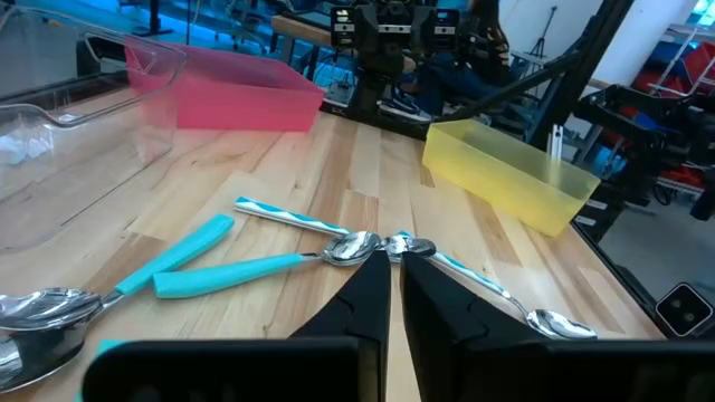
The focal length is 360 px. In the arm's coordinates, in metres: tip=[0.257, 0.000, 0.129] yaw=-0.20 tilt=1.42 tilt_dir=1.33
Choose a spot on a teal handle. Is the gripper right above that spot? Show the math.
Teal handle: at (197, 243)
Spot straight below the gripper: below the picture
Gap right in the picture ~ -0.106 m
Gap up in the picture ~ 0.143 m
Picture right, in the arm's axes = (cos(yaw), sin(yaw)) = (cos(-0.20), sin(-0.20)) = (0.980, -0.199)
Picture up, in the arm's axes = (-sin(yaw), cos(yaw)) = (0.199, 0.980)
Move = gap right * picture right + gap up * picture up = -0.106 * (0.980, -0.199) + 0.143 * (0.199, 0.980) = (-0.075, 0.161) m
Goal = tip + move = (0.257, 0.000) + (-0.075, 0.161) = (0.182, 0.161) m
Distance to move = sqrt((-0.075)**2 + 0.161**2) = 0.178 m
Lined up (within 0.02 m)? 0.178 >= 0.02, so no
